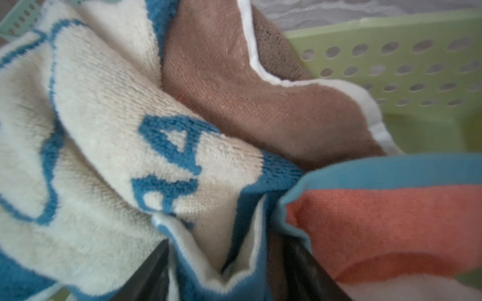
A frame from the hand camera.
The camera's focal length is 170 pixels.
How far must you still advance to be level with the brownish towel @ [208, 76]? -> about 3.7 centimetres
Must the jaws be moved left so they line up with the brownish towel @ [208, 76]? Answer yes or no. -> yes
